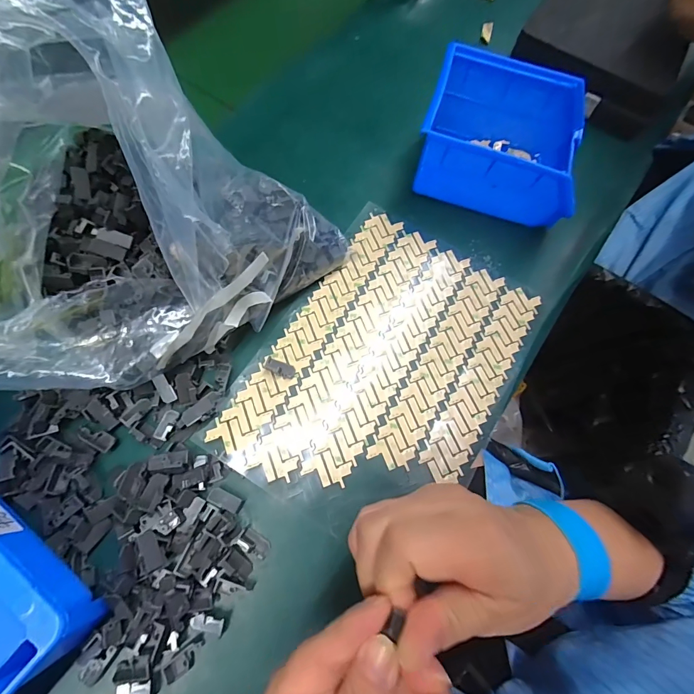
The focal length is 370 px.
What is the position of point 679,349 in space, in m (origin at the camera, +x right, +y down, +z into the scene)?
(0.422, 0.003, 0.476)

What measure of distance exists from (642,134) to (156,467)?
0.540 meters

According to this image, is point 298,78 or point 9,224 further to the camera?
point 298,78

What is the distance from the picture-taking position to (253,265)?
0.228 metres

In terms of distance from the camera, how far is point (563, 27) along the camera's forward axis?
0.382 metres

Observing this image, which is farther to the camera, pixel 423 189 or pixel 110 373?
pixel 423 189

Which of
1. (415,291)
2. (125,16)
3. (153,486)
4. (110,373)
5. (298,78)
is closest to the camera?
(125,16)

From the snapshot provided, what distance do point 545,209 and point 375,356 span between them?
7.46 inches

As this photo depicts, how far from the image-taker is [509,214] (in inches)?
13.19

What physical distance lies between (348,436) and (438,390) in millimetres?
78

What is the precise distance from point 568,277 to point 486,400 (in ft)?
0.462

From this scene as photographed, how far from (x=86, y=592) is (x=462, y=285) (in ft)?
1.095

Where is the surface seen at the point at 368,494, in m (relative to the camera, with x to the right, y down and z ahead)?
(0.014, 0.101, 0.257)

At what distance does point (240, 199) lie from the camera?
25.9cm

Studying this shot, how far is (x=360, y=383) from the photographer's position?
284mm

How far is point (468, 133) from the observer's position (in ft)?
1.238

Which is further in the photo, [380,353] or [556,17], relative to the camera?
[556,17]

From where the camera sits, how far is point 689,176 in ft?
1.647

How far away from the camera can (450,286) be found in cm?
31.9

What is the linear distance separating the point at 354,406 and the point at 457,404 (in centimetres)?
7.8

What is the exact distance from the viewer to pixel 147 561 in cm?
21.7

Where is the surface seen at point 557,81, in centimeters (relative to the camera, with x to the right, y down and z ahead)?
(17.6, -22.2, 31.4)

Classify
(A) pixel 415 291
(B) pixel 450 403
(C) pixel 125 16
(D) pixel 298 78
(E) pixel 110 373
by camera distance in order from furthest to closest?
(D) pixel 298 78, (A) pixel 415 291, (B) pixel 450 403, (E) pixel 110 373, (C) pixel 125 16
